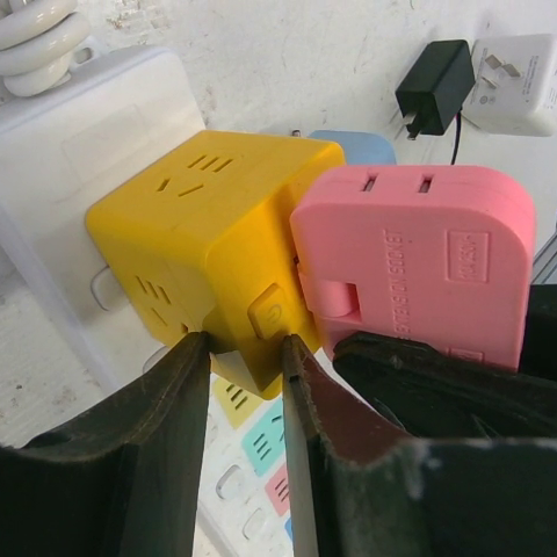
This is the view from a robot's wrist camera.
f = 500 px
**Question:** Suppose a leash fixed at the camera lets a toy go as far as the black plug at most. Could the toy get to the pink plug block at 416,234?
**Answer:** Yes

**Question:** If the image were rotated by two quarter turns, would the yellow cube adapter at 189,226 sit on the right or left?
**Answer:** Right

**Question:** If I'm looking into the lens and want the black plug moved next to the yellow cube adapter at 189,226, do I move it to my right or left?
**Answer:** Right

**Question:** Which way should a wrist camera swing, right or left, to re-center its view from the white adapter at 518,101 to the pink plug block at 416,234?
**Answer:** Left

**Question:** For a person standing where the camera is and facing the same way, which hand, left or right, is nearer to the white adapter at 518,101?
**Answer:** Right

